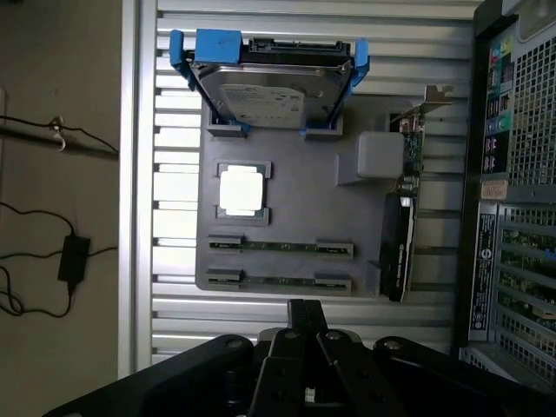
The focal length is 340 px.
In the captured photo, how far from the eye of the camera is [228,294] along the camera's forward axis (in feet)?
1.206

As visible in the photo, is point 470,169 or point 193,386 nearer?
point 193,386

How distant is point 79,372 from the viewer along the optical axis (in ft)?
4.139

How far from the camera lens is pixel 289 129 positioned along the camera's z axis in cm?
34.3

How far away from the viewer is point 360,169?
0.704 ft

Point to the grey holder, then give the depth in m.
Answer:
(287, 186), 0.352 m

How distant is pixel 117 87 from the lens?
122.1 cm

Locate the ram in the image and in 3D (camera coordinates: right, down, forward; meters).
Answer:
(278, 280), at (0.001, 0.071, 0.358)

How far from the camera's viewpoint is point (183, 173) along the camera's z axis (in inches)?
14.31

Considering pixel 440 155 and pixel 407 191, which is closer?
pixel 407 191

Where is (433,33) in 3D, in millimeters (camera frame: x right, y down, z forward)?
(163, -186, 352)

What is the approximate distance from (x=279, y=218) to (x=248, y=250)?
47 millimetres

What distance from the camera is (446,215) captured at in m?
0.361

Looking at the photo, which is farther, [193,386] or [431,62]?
[431,62]

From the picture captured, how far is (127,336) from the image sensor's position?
371 mm

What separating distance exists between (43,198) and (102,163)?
0.844 feet

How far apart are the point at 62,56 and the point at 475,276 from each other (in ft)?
4.825

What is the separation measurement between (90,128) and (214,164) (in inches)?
43.76

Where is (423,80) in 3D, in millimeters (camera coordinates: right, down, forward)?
(153, -138, 354)
